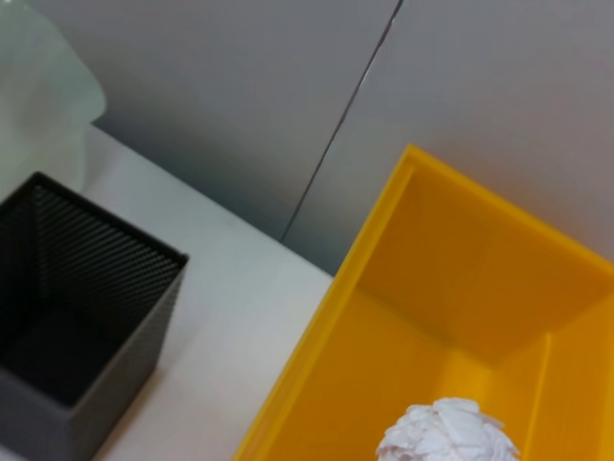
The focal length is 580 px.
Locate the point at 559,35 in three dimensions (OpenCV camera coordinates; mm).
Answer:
(110, -88, 263)

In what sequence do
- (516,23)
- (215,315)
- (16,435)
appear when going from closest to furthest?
(16,435)
(516,23)
(215,315)

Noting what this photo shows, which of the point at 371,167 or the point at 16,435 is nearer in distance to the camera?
the point at 16,435

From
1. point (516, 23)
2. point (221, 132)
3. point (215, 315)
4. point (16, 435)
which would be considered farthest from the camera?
point (221, 132)

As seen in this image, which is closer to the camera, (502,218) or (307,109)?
(502,218)

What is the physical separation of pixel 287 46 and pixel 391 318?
0.590ft

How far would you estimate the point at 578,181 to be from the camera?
12.11 inches

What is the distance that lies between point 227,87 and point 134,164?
0.083 m

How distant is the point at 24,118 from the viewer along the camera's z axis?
0.365 m

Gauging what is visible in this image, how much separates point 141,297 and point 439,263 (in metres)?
0.169

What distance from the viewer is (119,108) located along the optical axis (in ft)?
1.357

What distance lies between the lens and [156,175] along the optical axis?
38.7cm

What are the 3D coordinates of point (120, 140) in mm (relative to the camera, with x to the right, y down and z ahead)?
(-144, -68, 437)

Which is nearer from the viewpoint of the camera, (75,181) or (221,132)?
(75,181)

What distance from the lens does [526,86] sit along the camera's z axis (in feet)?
0.935

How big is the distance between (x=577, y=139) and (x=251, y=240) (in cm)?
20.0

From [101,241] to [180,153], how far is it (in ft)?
0.598

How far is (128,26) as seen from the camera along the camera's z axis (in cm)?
35.7

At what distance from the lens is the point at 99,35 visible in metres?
0.374

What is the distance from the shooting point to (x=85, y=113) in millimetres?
338

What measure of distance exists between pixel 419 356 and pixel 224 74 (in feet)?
0.699

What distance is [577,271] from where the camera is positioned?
30.9 centimetres

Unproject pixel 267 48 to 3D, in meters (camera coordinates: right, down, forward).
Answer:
(-0.026, -0.103, 0.329)
